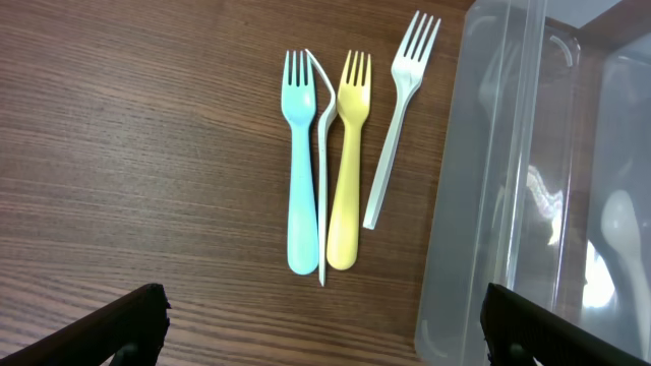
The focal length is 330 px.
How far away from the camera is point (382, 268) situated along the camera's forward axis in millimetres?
242

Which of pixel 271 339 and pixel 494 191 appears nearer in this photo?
pixel 271 339

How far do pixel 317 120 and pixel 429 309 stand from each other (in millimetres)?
163

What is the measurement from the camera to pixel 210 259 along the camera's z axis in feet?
0.734

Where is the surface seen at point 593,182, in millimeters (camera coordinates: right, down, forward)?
(229, -1, 279)

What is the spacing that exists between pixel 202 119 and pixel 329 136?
0.299 ft

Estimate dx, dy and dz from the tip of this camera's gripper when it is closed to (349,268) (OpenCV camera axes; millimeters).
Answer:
(18, 28, 143)

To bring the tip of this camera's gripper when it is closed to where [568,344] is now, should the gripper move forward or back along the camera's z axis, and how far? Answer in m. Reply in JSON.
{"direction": "back", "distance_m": 0.033}

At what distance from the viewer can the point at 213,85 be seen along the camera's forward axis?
23.8 centimetres

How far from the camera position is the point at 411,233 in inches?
9.78

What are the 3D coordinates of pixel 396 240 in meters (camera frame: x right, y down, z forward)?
(0.052, 0.042, 0.246)

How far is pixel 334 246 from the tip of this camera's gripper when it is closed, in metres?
0.138

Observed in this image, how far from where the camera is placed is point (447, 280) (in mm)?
249

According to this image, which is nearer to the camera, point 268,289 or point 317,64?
point 268,289

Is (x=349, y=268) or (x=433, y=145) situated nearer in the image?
(x=349, y=268)

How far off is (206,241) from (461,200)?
192 millimetres

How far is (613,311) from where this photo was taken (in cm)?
26.7

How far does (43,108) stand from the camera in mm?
218

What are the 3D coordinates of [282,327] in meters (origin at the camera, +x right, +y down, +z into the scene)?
(-0.030, 0.099, 0.226)

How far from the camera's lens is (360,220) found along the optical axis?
244 mm

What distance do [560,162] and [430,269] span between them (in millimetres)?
149

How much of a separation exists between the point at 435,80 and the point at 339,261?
0.164 meters

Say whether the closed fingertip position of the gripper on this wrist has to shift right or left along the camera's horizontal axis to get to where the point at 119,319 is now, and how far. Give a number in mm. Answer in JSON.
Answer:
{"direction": "left", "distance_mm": 46}

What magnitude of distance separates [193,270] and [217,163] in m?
0.075

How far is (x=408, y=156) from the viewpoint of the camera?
255 millimetres
